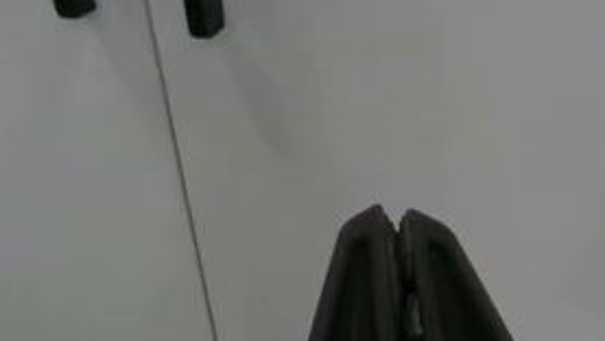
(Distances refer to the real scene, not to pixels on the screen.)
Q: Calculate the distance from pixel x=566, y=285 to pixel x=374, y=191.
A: 4.9 inches
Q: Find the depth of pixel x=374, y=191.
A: 15.6 inches
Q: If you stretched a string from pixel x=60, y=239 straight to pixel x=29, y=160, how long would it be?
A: 2.7 inches
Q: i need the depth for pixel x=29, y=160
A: 19.2 inches
